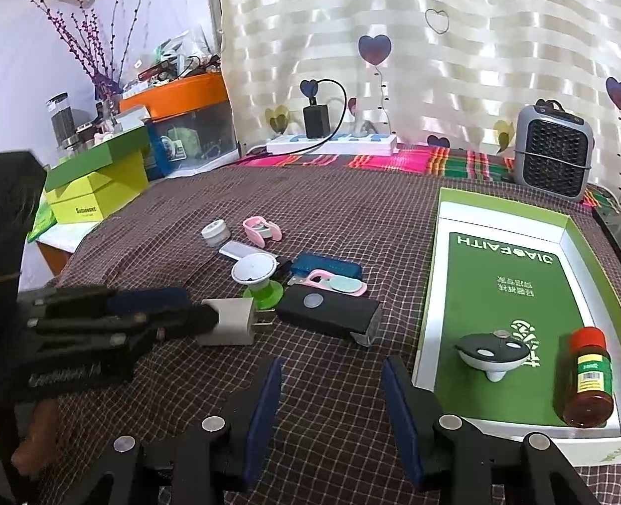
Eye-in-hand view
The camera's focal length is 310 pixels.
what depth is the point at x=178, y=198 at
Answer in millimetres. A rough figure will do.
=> It's roughly 463mm from the lens.
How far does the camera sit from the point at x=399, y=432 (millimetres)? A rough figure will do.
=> Looks like 79mm.
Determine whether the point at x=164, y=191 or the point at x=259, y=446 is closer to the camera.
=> Should be the point at x=259, y=446.
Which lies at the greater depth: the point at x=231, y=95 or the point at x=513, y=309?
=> Looks like the point at x=231, y=95.
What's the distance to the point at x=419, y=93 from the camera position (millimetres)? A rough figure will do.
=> It's about 507mm away.
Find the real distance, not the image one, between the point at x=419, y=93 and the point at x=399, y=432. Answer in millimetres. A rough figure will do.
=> That's roughly 590mm.
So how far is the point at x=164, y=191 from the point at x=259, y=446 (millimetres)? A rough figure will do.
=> roughly 545mm
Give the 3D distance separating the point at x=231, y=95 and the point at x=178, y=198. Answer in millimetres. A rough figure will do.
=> approx 292mm
